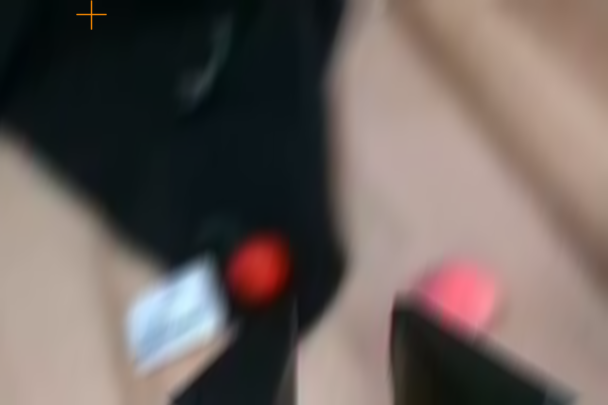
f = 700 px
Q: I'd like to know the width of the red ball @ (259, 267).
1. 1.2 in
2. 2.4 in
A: 1. 1.2 in
